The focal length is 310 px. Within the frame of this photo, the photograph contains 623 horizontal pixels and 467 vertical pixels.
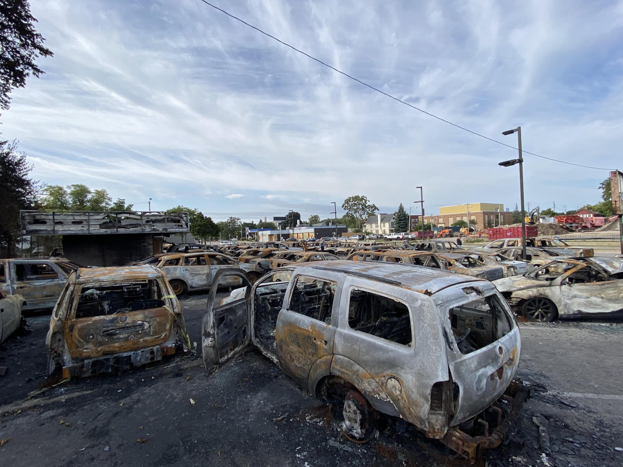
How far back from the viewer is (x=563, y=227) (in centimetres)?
4020

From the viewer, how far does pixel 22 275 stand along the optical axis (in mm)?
7547

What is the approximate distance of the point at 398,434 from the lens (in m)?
2.94

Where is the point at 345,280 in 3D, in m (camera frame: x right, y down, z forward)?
(0.33, 0.46, 3.02)

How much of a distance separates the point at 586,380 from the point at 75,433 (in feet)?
19.5

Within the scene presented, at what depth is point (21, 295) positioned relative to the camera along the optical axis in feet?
23.9

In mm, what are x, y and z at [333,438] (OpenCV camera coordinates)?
(216, 1942, 2928)

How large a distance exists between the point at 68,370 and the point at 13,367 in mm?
1738

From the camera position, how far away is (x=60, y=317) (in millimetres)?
3839

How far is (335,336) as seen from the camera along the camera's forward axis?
290 cm

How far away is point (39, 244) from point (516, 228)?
46746mm

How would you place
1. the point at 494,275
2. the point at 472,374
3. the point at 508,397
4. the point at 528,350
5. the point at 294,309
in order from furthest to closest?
the point at 494,275
the point at 528,350
the point at 294,309
the point at 508,397
the point at 472,374

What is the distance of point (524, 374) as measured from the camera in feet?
13.6

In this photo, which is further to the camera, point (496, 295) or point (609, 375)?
point (609, 375)

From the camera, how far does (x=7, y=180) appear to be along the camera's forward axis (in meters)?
18.0

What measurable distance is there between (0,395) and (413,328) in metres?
5.05

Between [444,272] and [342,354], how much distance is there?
1441 millimetres

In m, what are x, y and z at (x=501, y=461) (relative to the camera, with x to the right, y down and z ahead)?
(1.57, 1.89, 2.54)

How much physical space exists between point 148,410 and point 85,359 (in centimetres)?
116

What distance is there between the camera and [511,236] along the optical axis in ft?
119

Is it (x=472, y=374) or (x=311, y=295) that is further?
(x=311, y=295)

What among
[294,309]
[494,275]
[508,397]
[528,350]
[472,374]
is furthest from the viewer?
[494,275]

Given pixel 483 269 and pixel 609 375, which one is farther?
pixel 483 269
